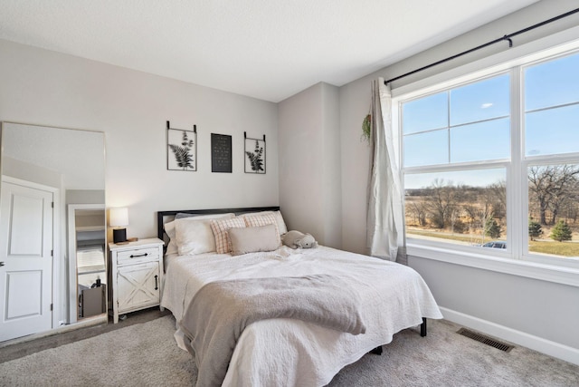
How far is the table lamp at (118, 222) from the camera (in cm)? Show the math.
Endpoints: (118, 207), (118, 243)
Physical size ~ 37.2 cm
Size in pixels = 243 - 207 = 36 px
Focal length ~ 270 px
Depth = focal length * physical size / size in pixels = 270 * 37.2 / 36 = 279.0 cm
